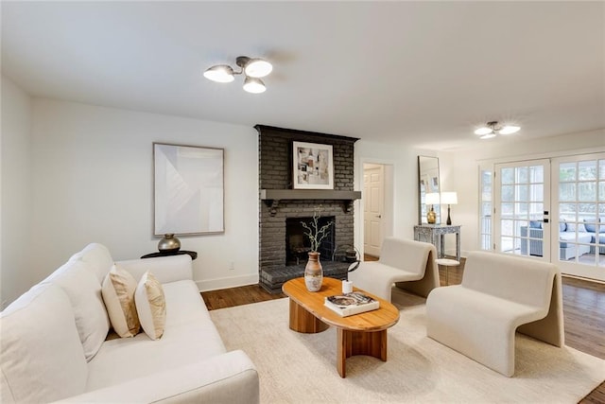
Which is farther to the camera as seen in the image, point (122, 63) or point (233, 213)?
point (233, 213)

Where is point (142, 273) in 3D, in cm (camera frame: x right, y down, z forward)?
(-143, 64, 252)

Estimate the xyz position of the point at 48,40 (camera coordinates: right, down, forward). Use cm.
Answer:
(-167, -106, 186)

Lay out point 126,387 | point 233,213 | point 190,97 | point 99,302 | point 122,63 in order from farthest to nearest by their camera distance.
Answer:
point 233,213, point 190,97, point 122,63, point 99,302, point 126,387

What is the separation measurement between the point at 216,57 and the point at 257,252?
2.72 meters

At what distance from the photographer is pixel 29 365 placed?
0.89 m

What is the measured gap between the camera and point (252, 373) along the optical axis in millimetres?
1043

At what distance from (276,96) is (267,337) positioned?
2.28 metres

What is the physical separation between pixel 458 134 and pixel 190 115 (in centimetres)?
400

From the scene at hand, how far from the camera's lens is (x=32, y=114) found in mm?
2893

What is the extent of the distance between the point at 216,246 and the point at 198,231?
338mm

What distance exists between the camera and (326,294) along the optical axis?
238 centimetres

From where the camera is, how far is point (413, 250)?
323cm

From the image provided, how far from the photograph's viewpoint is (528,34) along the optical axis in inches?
69.7

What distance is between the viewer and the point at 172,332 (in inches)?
66.7

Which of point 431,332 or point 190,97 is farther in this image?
point 190,97

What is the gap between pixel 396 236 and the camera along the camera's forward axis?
551 cm

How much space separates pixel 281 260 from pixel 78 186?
2.60 m

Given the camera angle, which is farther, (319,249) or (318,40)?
(319,249)

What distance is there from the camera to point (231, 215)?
392 centimetres

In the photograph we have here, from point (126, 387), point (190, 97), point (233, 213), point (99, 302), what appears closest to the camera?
point (126, 387)

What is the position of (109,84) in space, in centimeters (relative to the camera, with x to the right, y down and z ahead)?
(-176, -107, 258)

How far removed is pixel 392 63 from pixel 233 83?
54.4 inches
